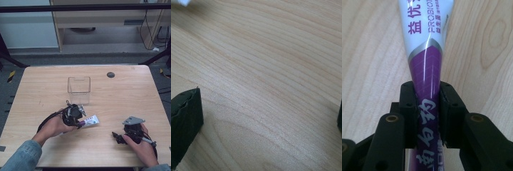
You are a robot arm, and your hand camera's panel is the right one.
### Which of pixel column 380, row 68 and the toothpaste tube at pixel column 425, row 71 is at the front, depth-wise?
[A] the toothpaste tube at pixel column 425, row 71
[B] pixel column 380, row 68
[A]

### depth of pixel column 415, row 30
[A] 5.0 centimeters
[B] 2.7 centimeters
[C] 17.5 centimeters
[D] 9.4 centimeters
[D]

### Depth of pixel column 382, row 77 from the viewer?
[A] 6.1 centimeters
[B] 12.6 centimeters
[B]

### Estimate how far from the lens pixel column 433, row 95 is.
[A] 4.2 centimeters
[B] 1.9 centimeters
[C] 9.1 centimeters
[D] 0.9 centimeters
[C]

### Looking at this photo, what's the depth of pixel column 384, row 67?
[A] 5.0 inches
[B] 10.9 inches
[A]

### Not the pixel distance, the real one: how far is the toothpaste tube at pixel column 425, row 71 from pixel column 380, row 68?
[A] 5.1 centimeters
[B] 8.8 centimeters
[A]

